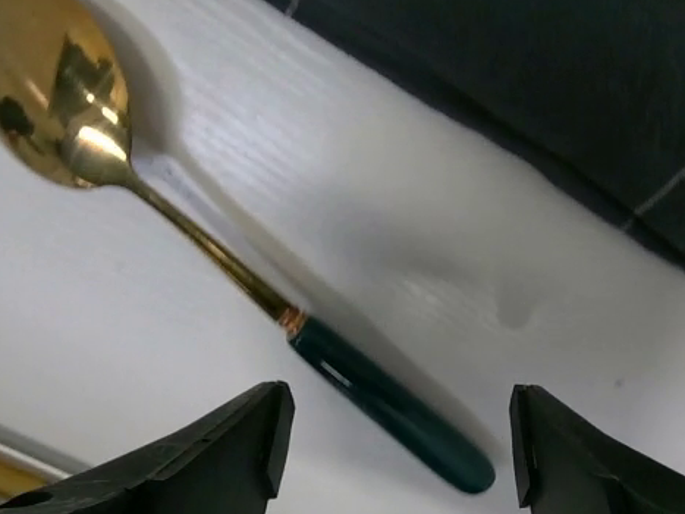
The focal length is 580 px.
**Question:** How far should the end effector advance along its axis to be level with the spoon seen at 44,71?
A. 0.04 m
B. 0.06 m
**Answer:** A. 0.04 m

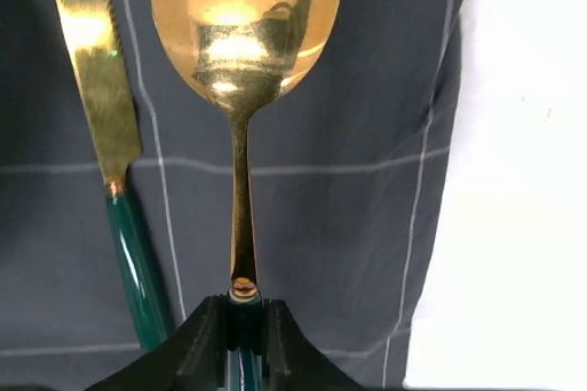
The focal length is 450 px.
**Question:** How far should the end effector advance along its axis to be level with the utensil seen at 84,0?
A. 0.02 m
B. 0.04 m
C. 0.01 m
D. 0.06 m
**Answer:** D. 0.06 m

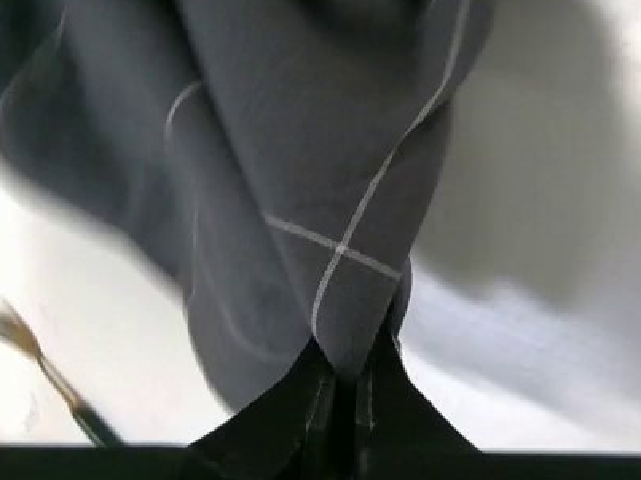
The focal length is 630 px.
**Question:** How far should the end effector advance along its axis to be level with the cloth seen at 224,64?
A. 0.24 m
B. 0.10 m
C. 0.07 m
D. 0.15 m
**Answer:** C. 0.07 m

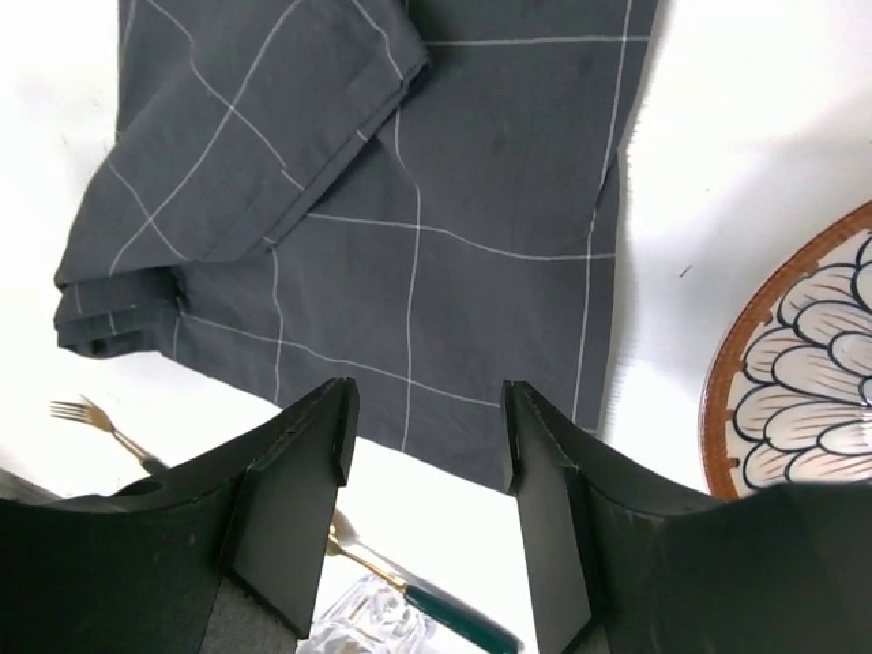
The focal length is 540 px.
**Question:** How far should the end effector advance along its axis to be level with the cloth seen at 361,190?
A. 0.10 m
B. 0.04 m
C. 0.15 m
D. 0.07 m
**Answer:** C. 0.15 m

